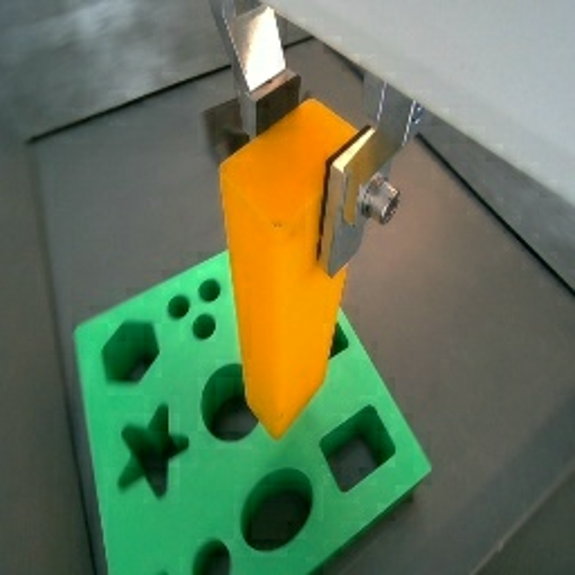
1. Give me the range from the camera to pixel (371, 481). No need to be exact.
I'd estimate 26 centimeters.
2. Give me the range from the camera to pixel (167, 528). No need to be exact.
I'd estimate 25 centimeters.
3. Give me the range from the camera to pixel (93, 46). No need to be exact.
I'd estimate 53 centimeters.
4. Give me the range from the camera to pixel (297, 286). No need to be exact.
I'd estimate 14 centimeters.
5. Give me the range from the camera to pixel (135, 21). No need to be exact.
I'd estimate 55 centimeters.
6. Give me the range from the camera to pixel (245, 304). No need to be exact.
I'd estimate 16 centimeters.
